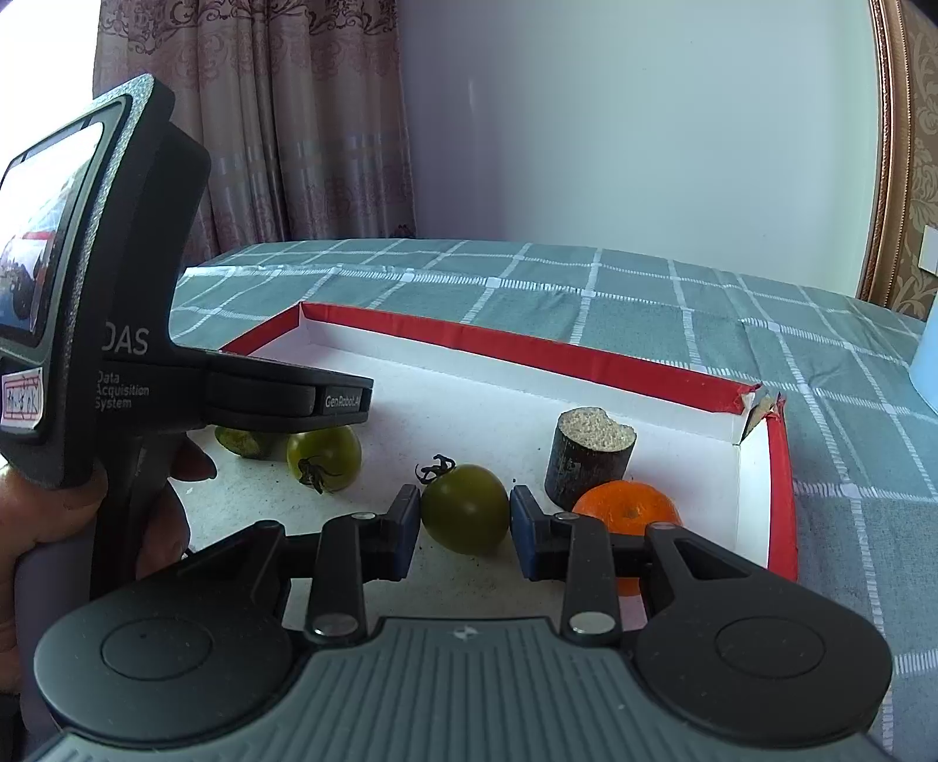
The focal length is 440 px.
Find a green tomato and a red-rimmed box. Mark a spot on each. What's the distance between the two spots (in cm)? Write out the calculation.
Green tomato: at (465, 516), depth ≈ 13.2 cm
Red-rimmed box: at (528, 346), depth ≈ 24.8 cm
Offset in the image plane ≈ 7.4 cm
Depth offset = 24.8 − 13.2 = 11.6 cm
Distance = √(offset in the image plane² + depth offset²) = √(7.4² + 11.6²) = 13.8 cm
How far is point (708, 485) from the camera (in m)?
0.186
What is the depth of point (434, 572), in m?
0.162
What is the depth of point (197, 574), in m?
0.066
